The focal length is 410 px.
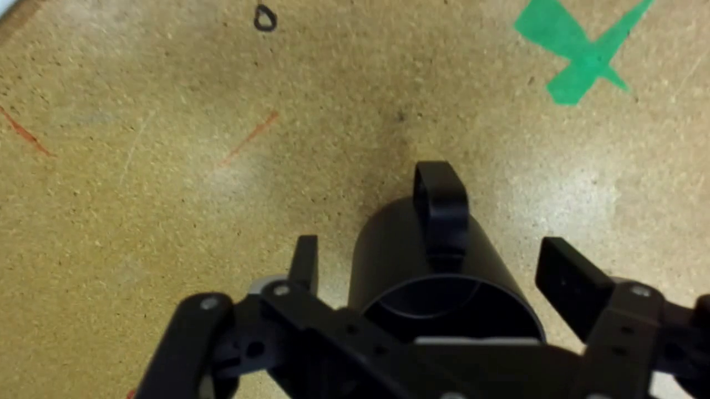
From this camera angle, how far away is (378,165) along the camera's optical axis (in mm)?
250

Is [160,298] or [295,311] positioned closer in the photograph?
[295,311]

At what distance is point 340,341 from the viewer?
0.087 metres

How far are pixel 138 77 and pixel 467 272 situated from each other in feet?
0.698

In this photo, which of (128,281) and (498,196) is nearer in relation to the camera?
(498,196)

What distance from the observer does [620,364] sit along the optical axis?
3.14 inches

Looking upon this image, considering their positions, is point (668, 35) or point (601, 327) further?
point (668, 35)

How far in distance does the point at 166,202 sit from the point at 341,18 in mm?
161

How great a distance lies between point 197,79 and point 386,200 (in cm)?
13.4

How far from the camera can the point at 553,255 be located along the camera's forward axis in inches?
5.87

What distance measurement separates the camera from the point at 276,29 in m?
0.225

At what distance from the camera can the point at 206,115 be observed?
0.245m

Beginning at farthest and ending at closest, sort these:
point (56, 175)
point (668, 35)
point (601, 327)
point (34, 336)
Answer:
point (34, 336) → point (56, 175) → point (668, 35) → point (601, 327)

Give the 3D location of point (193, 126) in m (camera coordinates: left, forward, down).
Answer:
(0.098, 0.247, -0.046)

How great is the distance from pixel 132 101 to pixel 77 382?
244 millimetres

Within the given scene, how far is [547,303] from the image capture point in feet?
0.926

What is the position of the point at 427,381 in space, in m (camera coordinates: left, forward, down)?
(-0.013, 0.073, 0.032)

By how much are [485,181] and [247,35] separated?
0.164 meters

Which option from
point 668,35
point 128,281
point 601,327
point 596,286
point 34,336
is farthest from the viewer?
point 34,336

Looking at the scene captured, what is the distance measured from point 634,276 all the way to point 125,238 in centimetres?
34.4

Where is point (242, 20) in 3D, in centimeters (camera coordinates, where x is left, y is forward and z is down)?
(6.2, 22.4, -10.0)

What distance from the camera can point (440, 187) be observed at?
18.0 centimetres

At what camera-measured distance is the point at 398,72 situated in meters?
0.230
